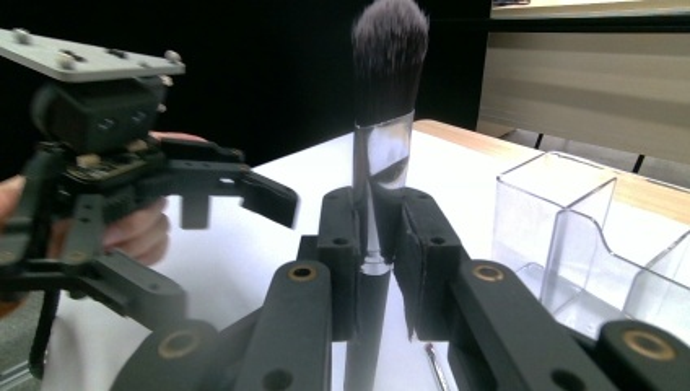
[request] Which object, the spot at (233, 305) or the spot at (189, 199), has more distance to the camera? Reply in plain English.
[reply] The spot at (233, 305) is deeper.
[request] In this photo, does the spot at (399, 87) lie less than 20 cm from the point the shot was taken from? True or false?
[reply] True.
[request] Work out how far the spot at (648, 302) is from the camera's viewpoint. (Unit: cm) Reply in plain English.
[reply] About 16.7 cm.
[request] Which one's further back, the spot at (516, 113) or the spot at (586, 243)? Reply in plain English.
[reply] The spot at (516, 113), by depth.
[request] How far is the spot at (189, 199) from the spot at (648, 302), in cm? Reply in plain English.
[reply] Best guess: 25.0 cm.
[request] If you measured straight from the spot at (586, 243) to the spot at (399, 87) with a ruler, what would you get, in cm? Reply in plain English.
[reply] My estimate is 16.4 cm.
